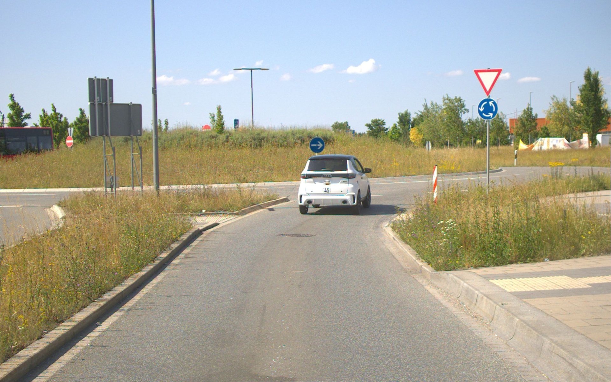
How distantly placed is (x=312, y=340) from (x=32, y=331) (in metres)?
2.45

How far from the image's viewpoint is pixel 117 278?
40.1 ft

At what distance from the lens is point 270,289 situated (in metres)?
13.6

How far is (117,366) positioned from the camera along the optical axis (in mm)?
8411

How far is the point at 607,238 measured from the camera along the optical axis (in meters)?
14.8

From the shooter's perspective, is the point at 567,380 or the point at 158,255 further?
the point at 158,255

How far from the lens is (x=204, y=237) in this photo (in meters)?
21.0

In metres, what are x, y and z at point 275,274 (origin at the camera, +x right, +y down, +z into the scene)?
(-0.39, 1.21, 15.24)

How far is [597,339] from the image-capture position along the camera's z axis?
8.43m

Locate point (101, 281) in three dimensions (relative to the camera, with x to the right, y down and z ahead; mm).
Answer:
(-2084, 971, 11261)

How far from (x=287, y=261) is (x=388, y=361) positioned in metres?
8.31

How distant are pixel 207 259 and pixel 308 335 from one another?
7.45 meters

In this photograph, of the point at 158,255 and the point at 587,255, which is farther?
the point at 158,255

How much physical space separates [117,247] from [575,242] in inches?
241

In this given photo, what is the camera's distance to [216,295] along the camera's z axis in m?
12.7

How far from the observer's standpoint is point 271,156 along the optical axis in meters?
43.2

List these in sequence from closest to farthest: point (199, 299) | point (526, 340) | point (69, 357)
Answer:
1. point (69, 357)
2. point (526, 340)
3. point (199, 299)

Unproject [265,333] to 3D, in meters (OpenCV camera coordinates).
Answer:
(-0.35, 1.33, 10.04)

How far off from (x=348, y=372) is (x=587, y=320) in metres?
2.41

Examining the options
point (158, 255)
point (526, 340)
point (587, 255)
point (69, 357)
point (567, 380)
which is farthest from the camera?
point (158, 255)

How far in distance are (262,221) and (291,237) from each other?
4.04 metres

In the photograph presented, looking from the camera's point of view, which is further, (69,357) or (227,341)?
(227,341)

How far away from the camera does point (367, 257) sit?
697 inches
